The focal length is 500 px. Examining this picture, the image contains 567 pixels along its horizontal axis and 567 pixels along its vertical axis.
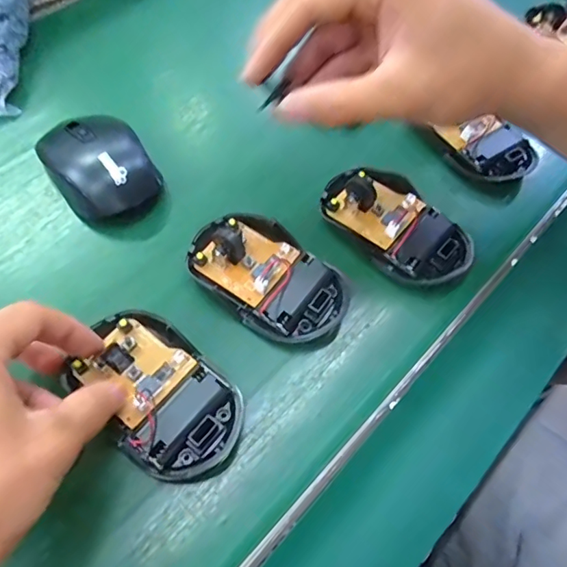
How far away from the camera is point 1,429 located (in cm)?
17.0

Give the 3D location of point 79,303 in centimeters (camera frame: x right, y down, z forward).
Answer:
(-11.8, 1.2, 29.1)

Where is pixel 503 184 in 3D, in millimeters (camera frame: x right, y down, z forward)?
(146, -66, 335)

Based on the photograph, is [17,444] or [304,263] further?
[304,263]

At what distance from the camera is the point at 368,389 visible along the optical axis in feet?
0.898

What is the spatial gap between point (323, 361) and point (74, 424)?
128 mm

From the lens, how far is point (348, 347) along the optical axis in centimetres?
27.8

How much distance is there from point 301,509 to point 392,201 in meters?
0.189

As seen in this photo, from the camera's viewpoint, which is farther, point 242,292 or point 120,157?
point 120,157

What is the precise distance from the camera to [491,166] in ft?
1.096

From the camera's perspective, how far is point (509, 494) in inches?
17.13

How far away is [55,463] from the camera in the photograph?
7.08 inches

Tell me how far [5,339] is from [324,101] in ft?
0.568

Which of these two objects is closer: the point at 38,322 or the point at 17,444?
the point at 17,444

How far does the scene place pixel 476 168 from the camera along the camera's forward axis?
1.087 ft

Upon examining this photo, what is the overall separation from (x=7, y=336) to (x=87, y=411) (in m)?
0.044

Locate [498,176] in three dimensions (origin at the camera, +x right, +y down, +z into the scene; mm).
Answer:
(142, -71, 334)

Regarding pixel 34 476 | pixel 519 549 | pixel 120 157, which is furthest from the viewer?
pixel 519 549

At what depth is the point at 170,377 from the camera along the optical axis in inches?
10.11

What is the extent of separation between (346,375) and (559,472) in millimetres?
280

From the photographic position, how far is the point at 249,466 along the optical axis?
0.798ft

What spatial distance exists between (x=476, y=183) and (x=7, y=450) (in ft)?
1.008

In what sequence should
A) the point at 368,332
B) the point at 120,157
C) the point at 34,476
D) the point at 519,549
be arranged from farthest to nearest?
the point at 519,549
the point at 120,157
the point at 368,332
the point at 34,476
